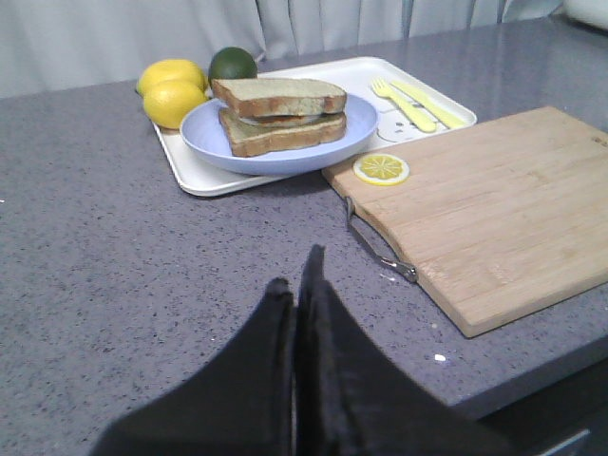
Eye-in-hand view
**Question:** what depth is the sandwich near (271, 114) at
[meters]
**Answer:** 0.487 m

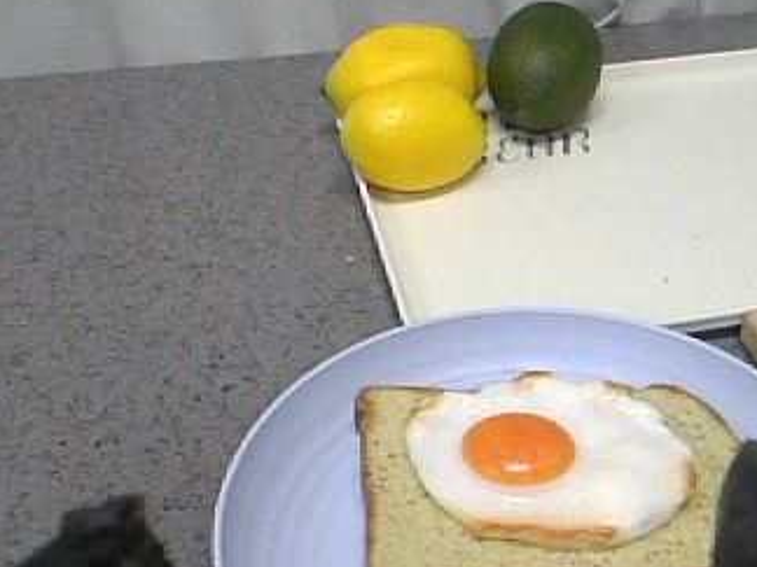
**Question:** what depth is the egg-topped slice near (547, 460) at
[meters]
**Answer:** 0.399 m

